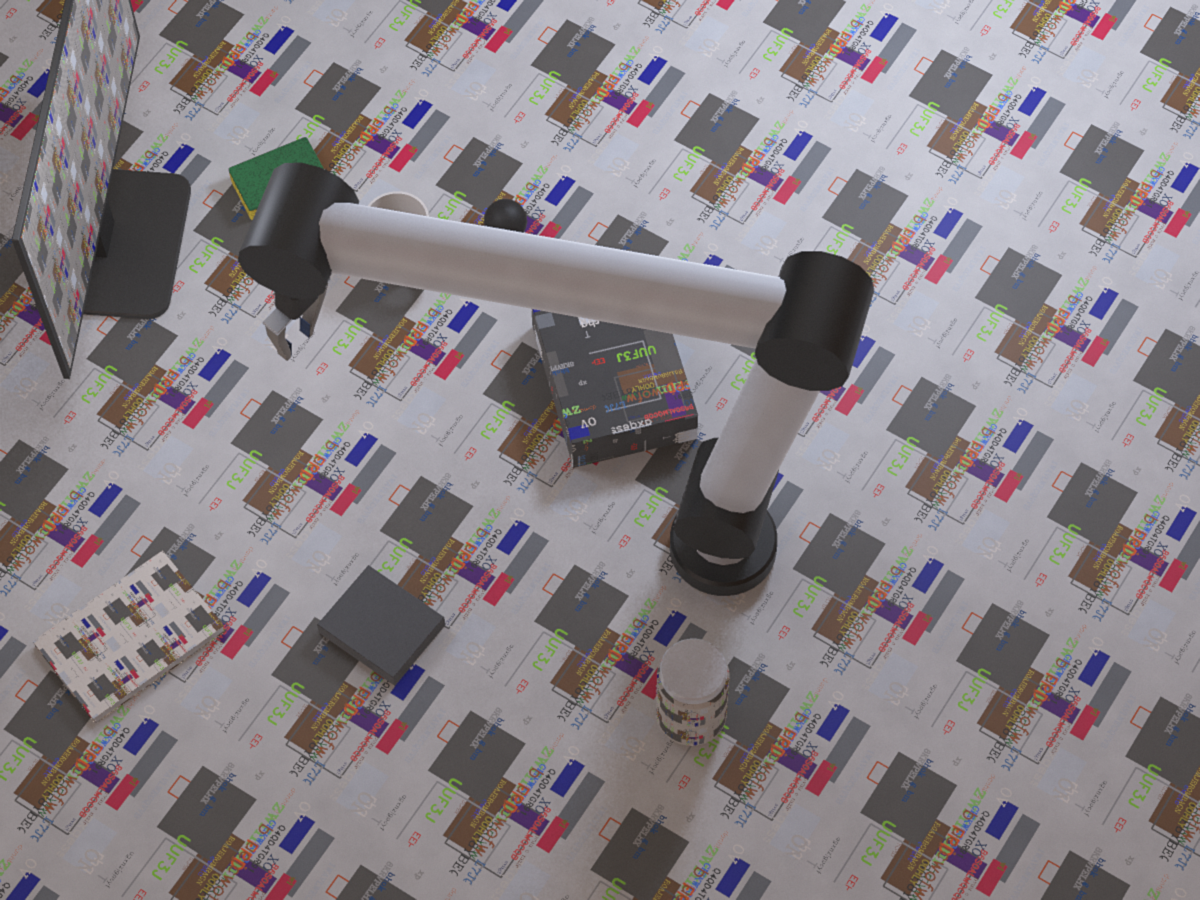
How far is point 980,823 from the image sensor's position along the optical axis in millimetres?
3211

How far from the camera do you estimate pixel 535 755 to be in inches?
128.21

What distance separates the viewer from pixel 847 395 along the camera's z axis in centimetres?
347.7

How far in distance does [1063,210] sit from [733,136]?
44.4cm

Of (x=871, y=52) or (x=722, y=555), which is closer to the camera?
(x=722, y=555)

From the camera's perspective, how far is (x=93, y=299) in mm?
3544

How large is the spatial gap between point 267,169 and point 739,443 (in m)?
0.886

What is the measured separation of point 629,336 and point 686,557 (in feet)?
0.987

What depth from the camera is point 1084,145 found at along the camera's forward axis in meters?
3.649

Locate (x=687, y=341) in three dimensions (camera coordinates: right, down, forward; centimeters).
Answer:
(11.1, -13.8, 351.7)

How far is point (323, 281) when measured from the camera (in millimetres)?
2925

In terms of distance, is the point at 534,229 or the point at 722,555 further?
the point at 534,229

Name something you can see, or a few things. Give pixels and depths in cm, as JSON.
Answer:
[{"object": "book", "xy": [129, 636], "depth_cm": 331.6}, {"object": "box", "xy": [381, 625], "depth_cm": 330.9}]

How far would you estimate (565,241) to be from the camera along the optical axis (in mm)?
2893

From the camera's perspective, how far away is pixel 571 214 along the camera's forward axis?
360.8cm

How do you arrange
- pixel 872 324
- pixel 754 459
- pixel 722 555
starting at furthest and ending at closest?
pixel 872 324
pixel 722 555
pixel 754 459

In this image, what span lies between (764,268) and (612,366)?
0.274 metres

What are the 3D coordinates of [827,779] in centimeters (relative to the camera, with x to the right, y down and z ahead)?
(26.7, 38.6, 323.8)
